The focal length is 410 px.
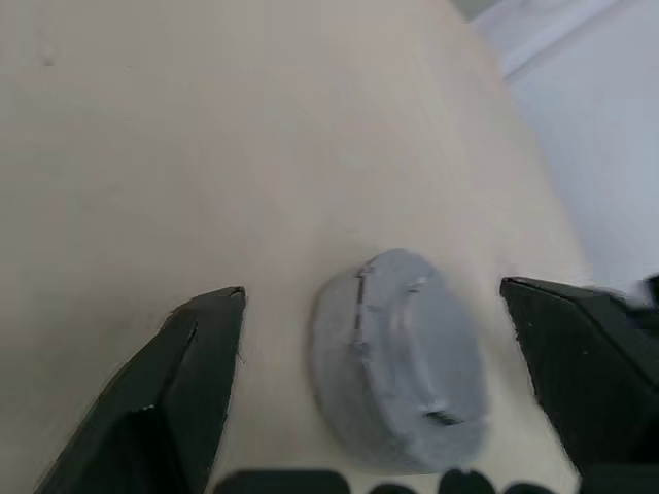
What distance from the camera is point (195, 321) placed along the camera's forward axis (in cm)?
7.5

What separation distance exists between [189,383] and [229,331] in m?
0.02

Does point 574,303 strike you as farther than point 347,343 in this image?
No

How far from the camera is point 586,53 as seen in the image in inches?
34.13

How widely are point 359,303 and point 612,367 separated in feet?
0.27

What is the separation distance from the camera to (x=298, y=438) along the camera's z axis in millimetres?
126

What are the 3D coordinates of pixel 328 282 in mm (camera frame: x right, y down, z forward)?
(0, 13, 166)

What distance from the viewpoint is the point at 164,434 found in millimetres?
60

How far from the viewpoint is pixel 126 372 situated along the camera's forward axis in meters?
0.06

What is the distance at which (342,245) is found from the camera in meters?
0.18

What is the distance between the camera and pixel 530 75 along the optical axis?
3.019 feet

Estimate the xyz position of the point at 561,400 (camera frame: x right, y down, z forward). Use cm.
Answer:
(4.6, 3.0, 7.9)

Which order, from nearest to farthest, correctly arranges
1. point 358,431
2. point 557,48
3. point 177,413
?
point 177,413
point 358,431
point 557,48

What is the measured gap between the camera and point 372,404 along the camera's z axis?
126 millimetres

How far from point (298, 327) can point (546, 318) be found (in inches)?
3.23

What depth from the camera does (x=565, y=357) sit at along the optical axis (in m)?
0.08

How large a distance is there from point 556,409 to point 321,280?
9.7 centimetres

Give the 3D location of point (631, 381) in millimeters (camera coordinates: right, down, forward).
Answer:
(47, 20, 62)

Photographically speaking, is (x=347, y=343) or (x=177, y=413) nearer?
(x=177, y=413)

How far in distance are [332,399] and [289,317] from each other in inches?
1.23

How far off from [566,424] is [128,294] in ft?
0.34

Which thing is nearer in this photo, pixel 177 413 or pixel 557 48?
pixel 177 413

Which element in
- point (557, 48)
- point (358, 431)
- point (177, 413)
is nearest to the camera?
point (177, 413)
